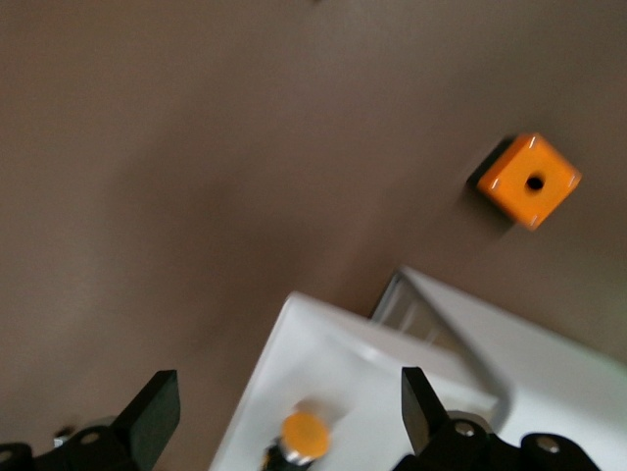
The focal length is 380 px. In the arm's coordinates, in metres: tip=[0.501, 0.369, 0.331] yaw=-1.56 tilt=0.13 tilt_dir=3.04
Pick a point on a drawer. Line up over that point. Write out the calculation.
Drawer: at (333, 363)
Spot straight below the gripper: (308, 219)
Offset right in the picture: about 0.022 m
Offset up in the picture: about -0.063 m
Picture right, in the arm's axes = (cos(yaw), sin(yaw)) = (cos(-1.56), sin(-1.56)) = (0.011, -1.000)
Picture up, in the arm's axes = (-sin(yaw), cos(yaw)) = (1.000, 0.011)
Move = offset right * picture right + offset up * picture up = 0.022 * (0.011, -1.000) + (-0.063) * (1.000, 0.011) = (-0.063, -0.023) m
Target = tip + move = (0.501, 0.369) + (-0.063, -0.023) = (0.438, 0.346) m
Length of the move = sqrt((-0.063)^2 + (-0.023)^2) = 0.067 m
Lined up to begin with (within 0.02 m)? 0.067 >= 0.02, so no
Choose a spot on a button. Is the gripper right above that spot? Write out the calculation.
Button: at (305, 434)
Spot straight below the gripper: (308, 219)
Offset right in the picture: about 0.001 m
Offset up in the picture: about -0.113 m
Picture right, in the arm's axes = (cos(yaw), sin(yaw)) = (cos(-1.56), sin(-1.56)) = (0.011, -1.000)
Picture up, in the arm's axes = (-sin(yaw), cos(yaw)) = (1.000, 0.011)
Move = offset right * picture right + offset up * picture up = 0.001 * (0.011, -1.000) + (-0.113) * (1.000, 0.011) = (-0.113, -0.002) m
Target = tip + move = (0.501, 0.369) + (-0.113, -0.002) = (0.388, 0.367) m
Length of the move = sqrt((-0.113)^2 + (-0.002)^2) = 0.113 m
Lined up (within 0.02 m)? 0.113 >= 0.02, so no
